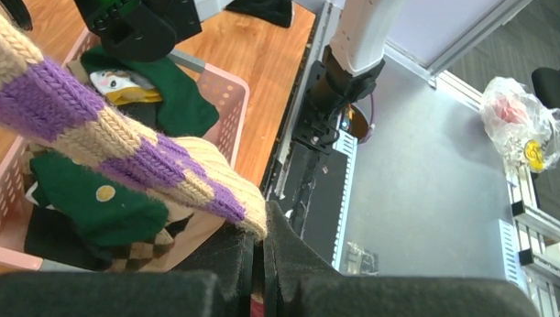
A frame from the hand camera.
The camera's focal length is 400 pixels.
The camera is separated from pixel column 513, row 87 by 0.885m.
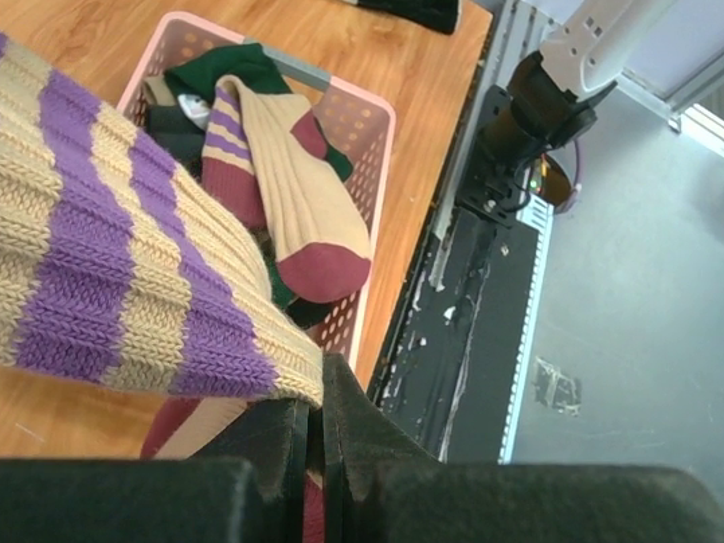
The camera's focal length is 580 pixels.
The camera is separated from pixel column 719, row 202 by 0.838m.
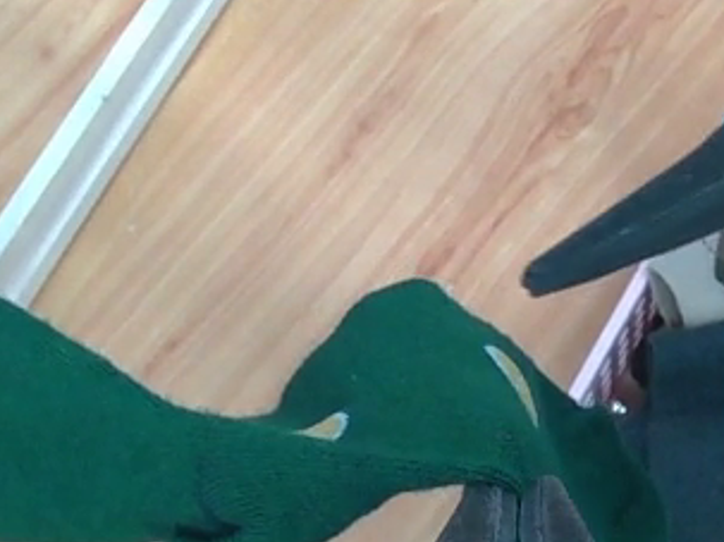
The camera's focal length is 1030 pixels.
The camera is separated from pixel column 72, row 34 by 0.589m.
